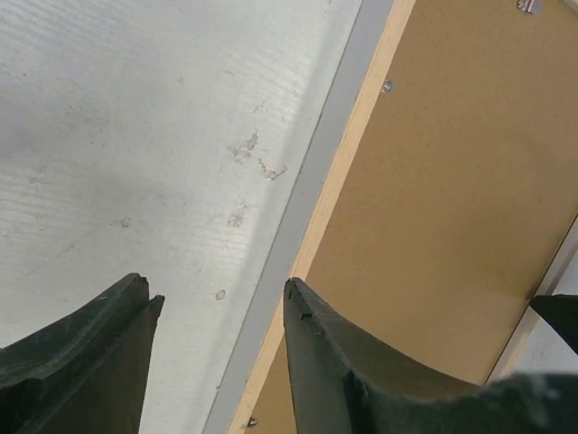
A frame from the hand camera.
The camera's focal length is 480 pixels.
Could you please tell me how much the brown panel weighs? I can't tell from the photo.
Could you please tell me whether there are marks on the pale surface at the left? Yes, the pale surface has several small marks on it.
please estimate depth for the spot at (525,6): around 317 millimetres
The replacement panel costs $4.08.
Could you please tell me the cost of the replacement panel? The replacement panel costs $4.08.
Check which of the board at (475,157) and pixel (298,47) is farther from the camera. the board at (475,157)
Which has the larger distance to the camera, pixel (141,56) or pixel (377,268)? pixel (377,268)
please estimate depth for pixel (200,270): around 260 millimetres
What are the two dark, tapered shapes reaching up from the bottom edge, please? They appear to be the fingers of the gripper.
